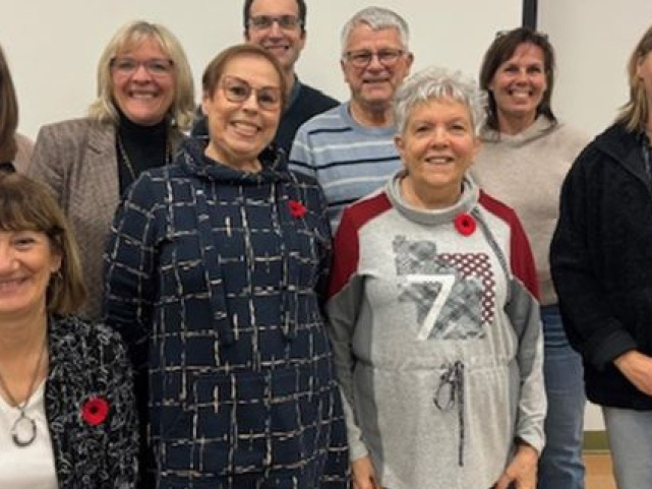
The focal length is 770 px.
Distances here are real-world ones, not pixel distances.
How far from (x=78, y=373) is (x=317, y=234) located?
1.72ft

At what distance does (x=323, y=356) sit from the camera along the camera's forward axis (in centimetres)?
152

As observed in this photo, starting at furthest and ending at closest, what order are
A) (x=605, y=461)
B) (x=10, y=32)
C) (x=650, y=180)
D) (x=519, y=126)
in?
(x=605, y=461) > (x=10, y=32) > (x=519, y=126) > (x=650, y=180)

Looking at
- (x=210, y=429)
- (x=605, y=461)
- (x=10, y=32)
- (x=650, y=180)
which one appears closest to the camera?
(x=210, y=429)

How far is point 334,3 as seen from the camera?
9.15 ft

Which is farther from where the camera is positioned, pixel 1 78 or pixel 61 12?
pixel 61 12

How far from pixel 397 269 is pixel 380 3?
1.55m

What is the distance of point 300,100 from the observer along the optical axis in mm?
2269

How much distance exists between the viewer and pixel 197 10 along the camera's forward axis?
9.04 feet

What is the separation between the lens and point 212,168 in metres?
1.45

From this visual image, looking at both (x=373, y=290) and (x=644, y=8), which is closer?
(x=373, y=290)

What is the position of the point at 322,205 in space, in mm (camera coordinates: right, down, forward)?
(-6, -80, 1599)

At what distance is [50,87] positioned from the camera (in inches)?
108

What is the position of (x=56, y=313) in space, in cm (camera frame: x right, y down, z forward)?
(-51, 13, 144)

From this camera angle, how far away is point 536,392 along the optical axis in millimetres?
1655

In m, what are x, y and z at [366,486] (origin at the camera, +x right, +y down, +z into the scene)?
(0.09, 0.51, 1.60)

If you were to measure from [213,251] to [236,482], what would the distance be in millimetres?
440

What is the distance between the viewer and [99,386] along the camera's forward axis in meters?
1.39

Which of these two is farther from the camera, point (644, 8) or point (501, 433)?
point (644, 8)

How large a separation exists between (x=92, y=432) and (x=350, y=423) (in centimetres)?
54

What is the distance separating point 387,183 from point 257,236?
42 centimetres

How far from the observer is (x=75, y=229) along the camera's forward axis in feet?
5.62

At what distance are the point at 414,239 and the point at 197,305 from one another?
1.52 ft
